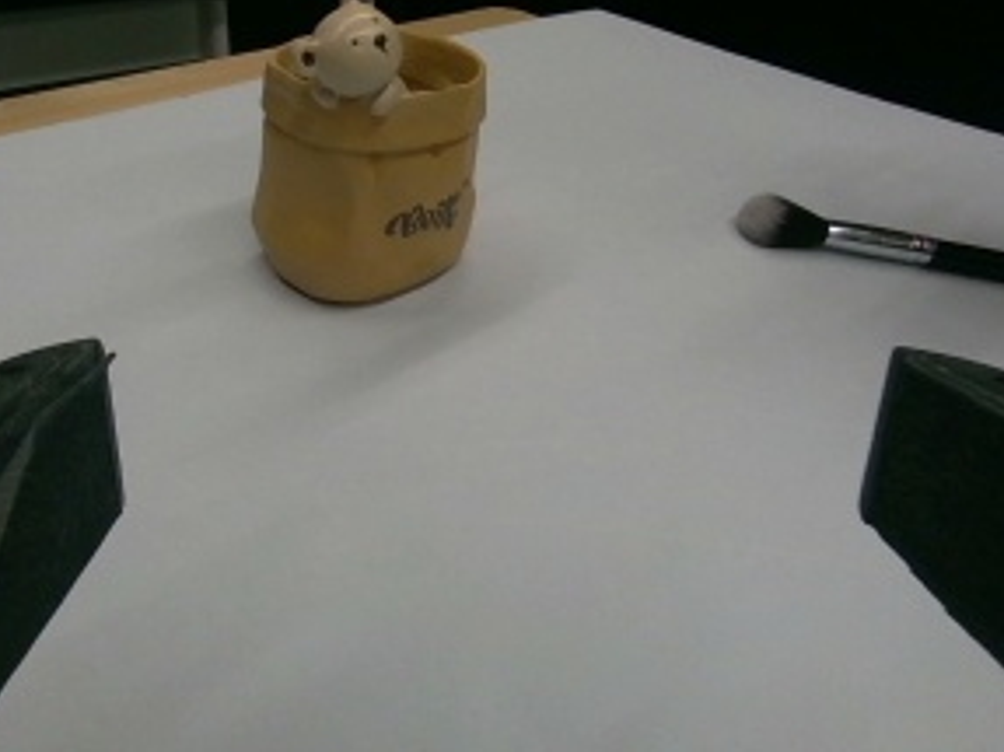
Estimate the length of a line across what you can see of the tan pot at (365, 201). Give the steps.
True size ≈ 7.3 cm
Opposite edges: (264, 158), (470, 175)
Size in pixels = √((470 - 264)² + (175 - 158)²) = 207 px
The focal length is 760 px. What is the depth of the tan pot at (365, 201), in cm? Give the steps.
Distance = focal length × true size / size in pixels = 760 × 7.3 / 207 = 26.8 cm
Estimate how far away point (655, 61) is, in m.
0.550
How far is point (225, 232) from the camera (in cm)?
31.6
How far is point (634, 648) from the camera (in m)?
0.179
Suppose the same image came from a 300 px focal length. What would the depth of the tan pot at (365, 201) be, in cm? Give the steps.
Distance = focal length × true size / size in pixels = 300 × 7.3 / 207 = 10.6 cm
